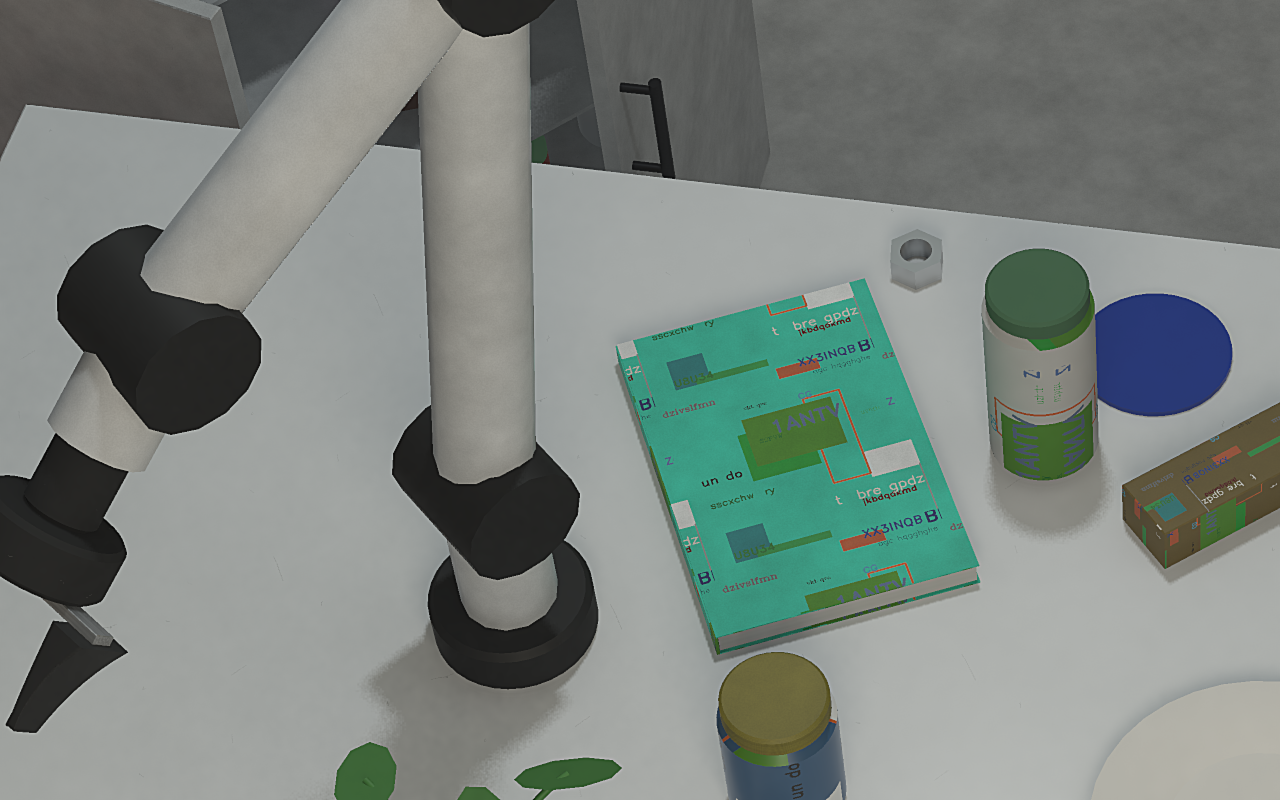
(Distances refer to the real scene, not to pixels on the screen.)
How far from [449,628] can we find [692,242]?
0.356m

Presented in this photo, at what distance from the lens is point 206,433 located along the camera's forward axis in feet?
8.216

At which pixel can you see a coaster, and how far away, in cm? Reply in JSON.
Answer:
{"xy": [1159, 354], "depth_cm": 245.6}

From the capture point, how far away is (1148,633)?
2.328m

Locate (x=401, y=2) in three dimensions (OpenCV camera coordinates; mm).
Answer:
(-119, -198, 1967)

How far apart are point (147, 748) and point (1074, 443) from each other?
585mm

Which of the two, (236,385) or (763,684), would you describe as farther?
(763,684)

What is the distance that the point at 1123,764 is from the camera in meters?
2.256

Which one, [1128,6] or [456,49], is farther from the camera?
[1128,6]

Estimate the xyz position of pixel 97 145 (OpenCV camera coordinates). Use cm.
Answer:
(-36.7, -17.2, 267.6)

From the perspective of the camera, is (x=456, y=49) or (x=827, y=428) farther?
(x=827, y=428)

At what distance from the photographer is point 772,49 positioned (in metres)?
3.916

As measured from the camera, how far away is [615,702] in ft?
7.672

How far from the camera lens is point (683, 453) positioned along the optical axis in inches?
95.66

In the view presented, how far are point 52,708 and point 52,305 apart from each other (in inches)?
21.95

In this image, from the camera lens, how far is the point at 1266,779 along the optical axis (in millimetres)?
2251

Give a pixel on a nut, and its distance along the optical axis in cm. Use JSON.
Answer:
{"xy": [914, 248], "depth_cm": 252.8}

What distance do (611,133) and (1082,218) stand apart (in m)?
0.658

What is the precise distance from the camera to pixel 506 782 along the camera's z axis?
7.581 feet
